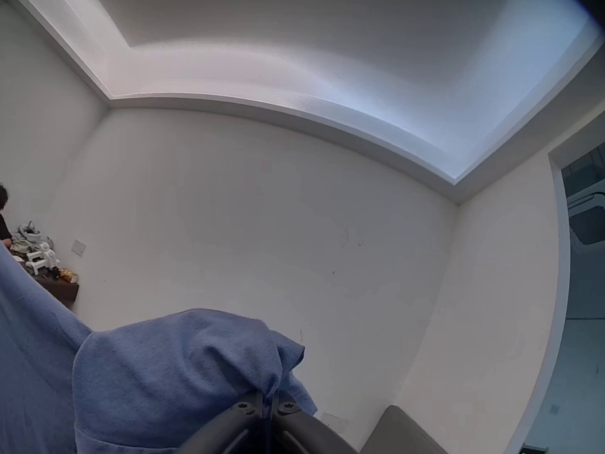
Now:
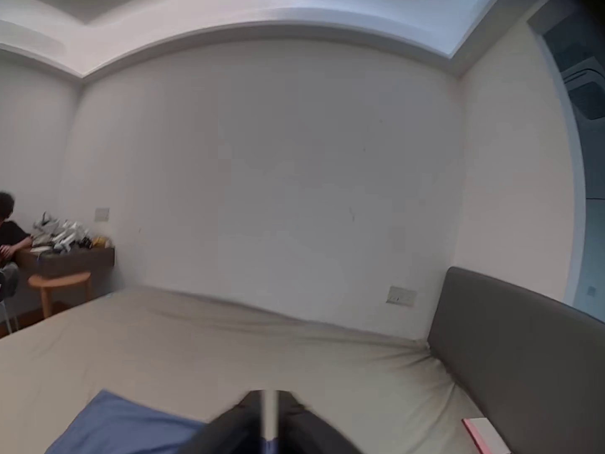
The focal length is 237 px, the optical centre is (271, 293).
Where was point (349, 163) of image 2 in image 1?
[314, 284]
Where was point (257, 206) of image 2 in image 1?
[212, 302]
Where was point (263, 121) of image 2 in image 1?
[244, 216]
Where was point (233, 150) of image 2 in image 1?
[208, 237]
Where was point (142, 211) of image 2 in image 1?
[111, 263]
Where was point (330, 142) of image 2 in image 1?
[302, 257]
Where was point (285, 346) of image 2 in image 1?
hidden
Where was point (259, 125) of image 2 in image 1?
[239, 220]
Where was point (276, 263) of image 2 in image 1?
hidden
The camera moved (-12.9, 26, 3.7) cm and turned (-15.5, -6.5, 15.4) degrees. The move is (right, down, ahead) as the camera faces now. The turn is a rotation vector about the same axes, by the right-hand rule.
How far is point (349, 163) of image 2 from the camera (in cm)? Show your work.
Match in image 1: (314, 284)
Lens distortion: too large to triangulate
Depth: about 115.5 cm
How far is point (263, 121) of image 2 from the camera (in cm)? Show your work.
Match in image 1: (244, 216)
Lens distortion: too large to triangulate
Depth: about 116.9 cm
